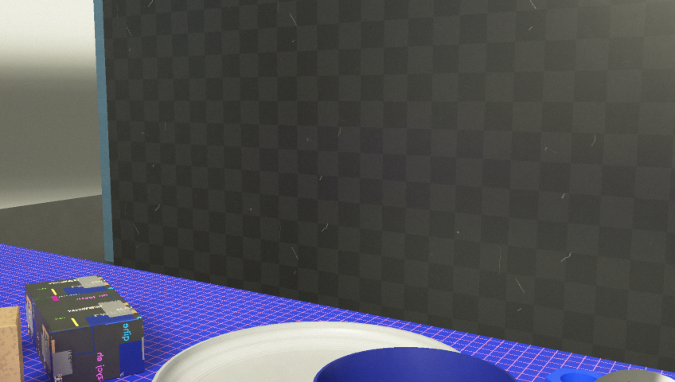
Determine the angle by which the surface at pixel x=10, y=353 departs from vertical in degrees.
0
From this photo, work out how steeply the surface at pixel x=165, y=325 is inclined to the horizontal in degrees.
0
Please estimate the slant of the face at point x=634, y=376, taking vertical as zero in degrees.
83
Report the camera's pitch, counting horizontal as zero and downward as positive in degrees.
8
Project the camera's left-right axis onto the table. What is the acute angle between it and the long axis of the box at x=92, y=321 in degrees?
59
